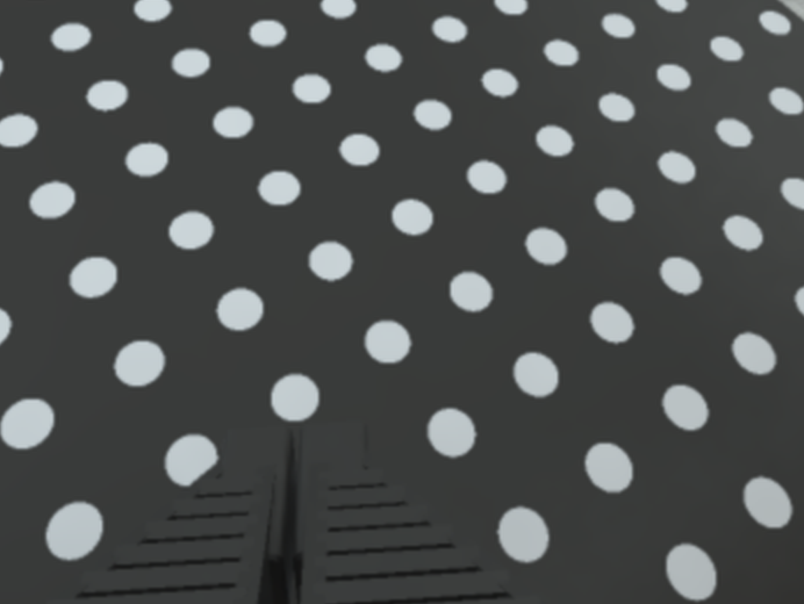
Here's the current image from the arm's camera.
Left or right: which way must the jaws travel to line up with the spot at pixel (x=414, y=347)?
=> Right
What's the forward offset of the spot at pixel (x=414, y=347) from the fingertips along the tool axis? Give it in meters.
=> 0.074m
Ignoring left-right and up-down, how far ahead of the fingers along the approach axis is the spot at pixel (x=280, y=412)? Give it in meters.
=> 0.058m
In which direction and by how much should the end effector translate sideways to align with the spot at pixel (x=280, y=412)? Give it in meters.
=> 0.009m left
